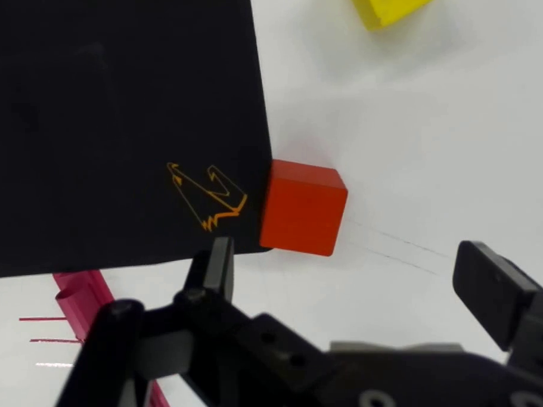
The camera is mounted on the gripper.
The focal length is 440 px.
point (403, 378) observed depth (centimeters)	8
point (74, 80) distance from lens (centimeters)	31
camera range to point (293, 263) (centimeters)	36
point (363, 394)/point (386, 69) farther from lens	point (386, 69)
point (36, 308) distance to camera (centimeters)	39
